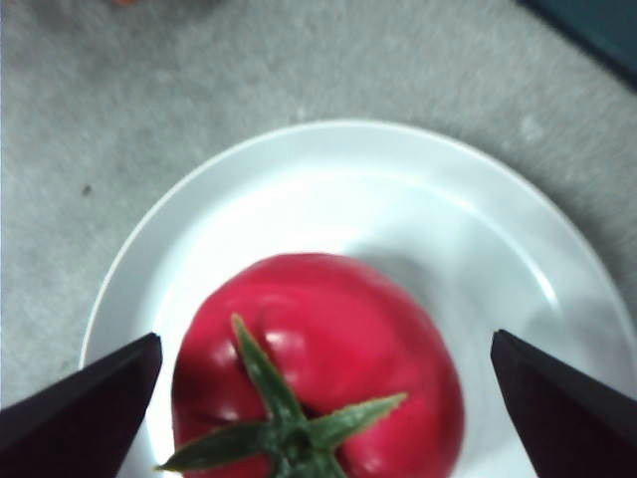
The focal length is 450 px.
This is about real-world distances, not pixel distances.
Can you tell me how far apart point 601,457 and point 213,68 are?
0.197m

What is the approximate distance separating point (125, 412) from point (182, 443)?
0.018 meters

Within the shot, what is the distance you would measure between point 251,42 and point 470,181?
4.62 inches

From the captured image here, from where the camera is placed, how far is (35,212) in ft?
0.701

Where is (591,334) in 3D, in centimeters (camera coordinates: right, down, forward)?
(8.2, 3.0, 13.9)

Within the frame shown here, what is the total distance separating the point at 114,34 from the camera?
222 mm

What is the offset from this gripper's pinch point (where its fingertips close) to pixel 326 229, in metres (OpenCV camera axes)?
(-0.001, -0.033, 0.048)

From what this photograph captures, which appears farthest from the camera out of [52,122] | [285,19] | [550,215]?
[52,122]

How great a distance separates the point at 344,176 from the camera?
0.171m

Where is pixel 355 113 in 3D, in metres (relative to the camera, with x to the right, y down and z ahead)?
(0.012, -0.051, 0.183)

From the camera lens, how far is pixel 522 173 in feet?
0.535

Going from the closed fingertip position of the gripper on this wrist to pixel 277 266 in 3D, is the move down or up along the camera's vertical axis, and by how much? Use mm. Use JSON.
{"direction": "up", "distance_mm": 23}

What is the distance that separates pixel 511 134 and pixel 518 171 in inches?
0.57

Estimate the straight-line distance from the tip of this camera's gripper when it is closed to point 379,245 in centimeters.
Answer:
5.3

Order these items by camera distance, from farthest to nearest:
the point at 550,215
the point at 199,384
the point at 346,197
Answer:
the point at 346,197, the point at 550,215, the point at 199,384

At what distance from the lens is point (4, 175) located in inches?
8.76

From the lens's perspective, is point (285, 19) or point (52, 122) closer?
point (285, 19)

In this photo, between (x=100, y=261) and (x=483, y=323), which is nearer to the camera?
(x=483, y=323)

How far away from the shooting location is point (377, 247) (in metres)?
0.165

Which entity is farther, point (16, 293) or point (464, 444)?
point (16, 293)

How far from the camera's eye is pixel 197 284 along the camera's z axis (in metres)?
0.178

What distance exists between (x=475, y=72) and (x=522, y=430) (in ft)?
0.424

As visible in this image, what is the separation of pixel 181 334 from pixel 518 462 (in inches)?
4.97

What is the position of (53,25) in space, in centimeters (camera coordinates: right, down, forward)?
(-14.3, -11.1, 23.4)

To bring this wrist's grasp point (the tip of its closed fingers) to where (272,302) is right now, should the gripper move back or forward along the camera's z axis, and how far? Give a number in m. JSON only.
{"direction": "back", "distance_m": 0.024}

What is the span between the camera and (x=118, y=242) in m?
0.199

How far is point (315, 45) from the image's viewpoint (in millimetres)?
193
